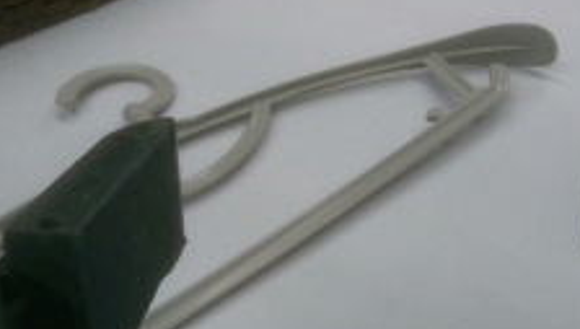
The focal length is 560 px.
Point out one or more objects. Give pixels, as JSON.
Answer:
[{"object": "loose hanger", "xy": [337, 200]}]

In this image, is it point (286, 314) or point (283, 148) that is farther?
point (283, 148)

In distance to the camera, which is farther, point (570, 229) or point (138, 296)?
point (570, 229)

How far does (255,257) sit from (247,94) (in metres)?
0.121

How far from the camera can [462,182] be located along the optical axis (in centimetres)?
25.9

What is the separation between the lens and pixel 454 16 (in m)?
0.377

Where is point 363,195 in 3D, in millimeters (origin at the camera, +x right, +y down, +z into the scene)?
(34, 14, 258)

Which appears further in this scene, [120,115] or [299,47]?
[299,47]

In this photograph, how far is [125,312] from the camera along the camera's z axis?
78 millimetres

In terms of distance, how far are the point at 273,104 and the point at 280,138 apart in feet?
0.085

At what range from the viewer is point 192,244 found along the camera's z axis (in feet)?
0.811

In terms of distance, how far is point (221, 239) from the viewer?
0.248 metres

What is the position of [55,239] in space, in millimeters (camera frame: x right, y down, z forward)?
(-26, 8, 66)

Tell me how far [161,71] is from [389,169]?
6.60 inches

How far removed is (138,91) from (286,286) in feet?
0.560

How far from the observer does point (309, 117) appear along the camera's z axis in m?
0.306

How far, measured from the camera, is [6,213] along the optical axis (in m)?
0.269

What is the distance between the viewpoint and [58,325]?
0.225 ft
